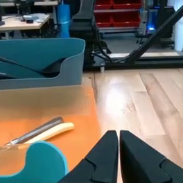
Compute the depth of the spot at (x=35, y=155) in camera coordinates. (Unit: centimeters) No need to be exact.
22 cm

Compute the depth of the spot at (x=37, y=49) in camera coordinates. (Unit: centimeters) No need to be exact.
62 cm

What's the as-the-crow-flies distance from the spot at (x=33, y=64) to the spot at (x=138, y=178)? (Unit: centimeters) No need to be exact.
60 cm

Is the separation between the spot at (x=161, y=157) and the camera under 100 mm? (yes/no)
yes

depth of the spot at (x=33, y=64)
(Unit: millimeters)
635 mm

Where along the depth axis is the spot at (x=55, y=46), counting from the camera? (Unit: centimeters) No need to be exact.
62 cm

